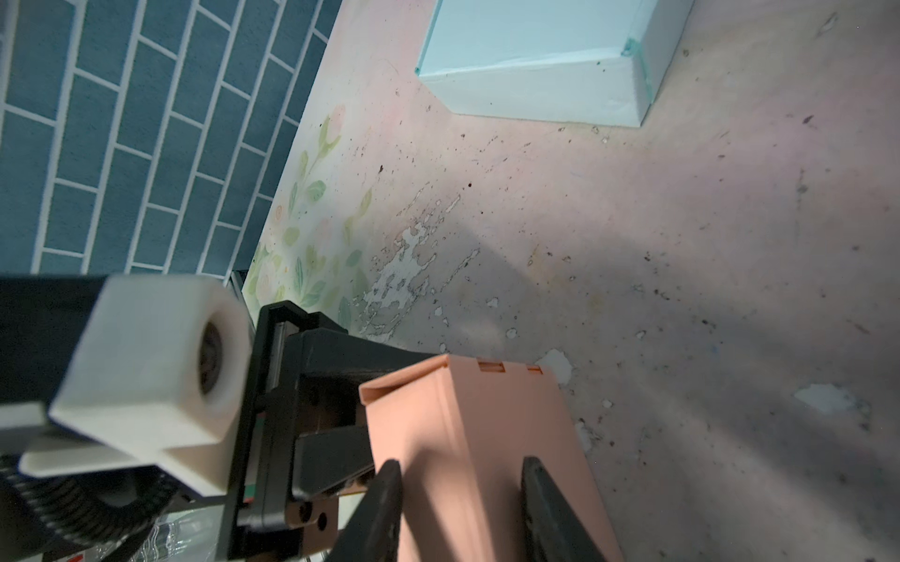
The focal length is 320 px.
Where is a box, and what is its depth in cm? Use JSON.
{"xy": [520, 59], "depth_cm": 16.8}
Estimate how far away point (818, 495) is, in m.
0.112
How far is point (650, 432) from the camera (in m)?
0.146
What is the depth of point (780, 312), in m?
0.124
